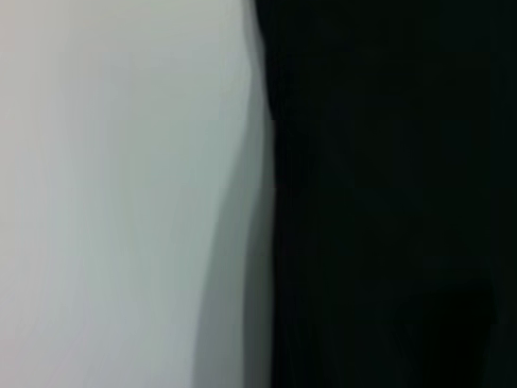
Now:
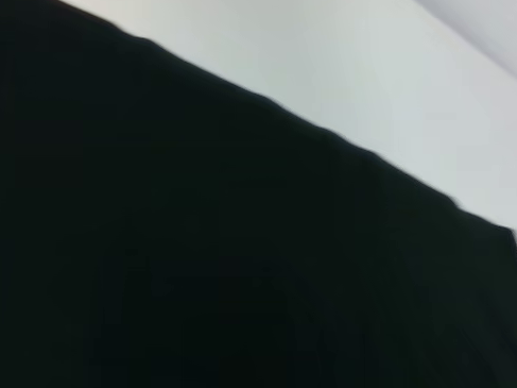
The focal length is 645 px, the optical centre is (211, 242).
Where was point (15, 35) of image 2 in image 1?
out of view
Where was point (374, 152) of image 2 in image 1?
out of view
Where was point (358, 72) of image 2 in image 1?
out of view
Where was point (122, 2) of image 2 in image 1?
out of view
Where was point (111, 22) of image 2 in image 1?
out of view
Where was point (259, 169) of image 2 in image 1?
out of view
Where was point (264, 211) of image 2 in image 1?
out of view
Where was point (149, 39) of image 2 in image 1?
out of view
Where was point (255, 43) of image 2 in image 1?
out of view
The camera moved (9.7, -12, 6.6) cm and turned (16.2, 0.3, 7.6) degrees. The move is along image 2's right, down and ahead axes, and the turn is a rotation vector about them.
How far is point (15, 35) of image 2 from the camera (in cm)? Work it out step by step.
Same point in image 1: out of view, so can't triangulate
Estimated depth ~ 35.2 cm
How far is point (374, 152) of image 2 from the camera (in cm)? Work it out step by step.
Same point in image 1: out of view, so can't triangulate
Estimated depth ~ 54.1 cm
